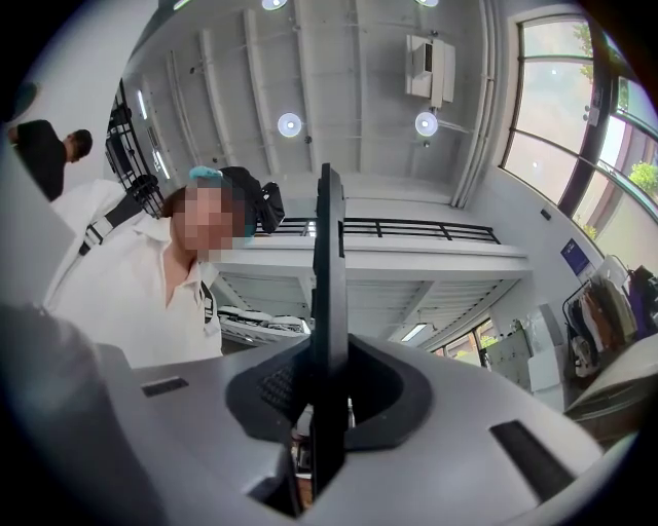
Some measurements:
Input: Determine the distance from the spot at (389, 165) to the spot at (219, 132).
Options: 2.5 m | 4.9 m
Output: 4.9 m
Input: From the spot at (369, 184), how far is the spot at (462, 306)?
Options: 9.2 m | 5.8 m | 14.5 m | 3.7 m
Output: 3.7 m
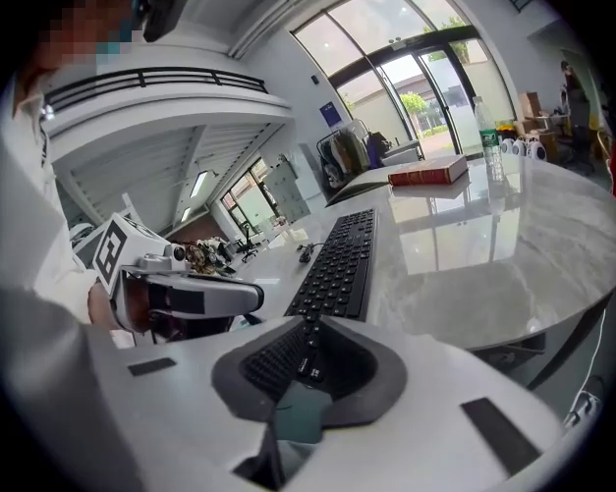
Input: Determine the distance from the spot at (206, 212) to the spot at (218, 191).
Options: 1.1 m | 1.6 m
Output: 1.1 m
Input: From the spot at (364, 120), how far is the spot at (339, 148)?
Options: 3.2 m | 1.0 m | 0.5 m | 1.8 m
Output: 1.0 m
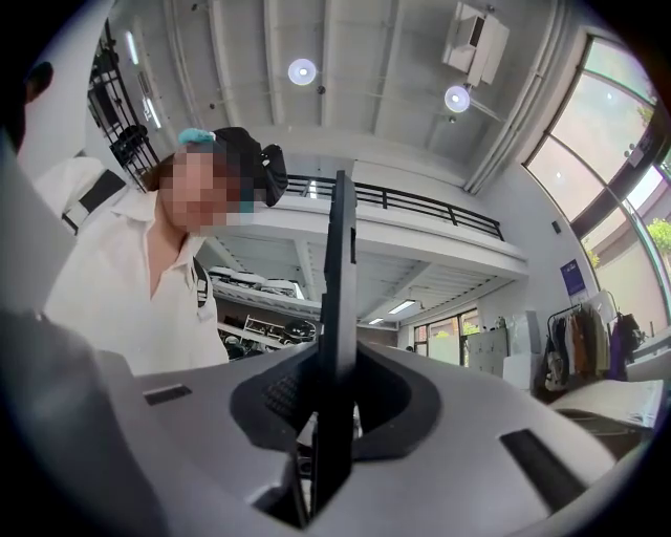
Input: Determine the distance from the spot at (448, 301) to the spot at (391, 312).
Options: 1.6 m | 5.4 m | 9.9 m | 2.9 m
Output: 1.6 m
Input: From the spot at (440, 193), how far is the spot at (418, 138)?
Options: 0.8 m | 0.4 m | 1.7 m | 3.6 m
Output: 1.7 m
